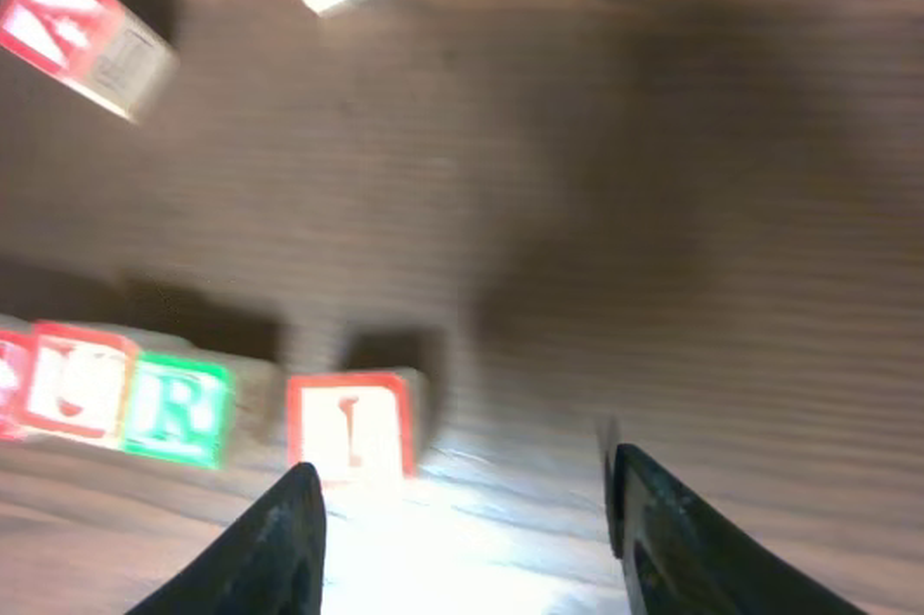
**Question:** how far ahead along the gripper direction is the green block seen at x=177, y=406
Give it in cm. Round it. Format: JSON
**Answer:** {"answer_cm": 5}

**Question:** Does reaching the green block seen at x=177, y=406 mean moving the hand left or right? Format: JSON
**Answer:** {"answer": "left"}

